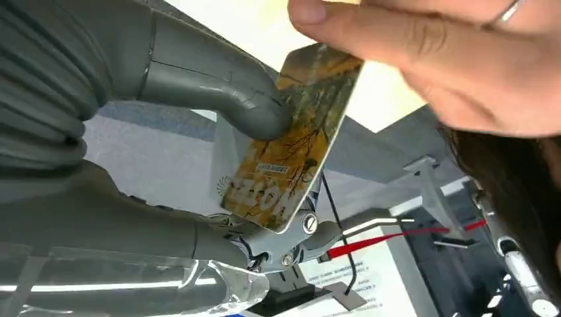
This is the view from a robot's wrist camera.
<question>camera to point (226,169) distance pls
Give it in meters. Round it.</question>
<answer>1.3</answer>
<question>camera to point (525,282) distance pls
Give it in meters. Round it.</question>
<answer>1.4</answer>
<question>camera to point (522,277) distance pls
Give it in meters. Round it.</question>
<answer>1.4</answer>
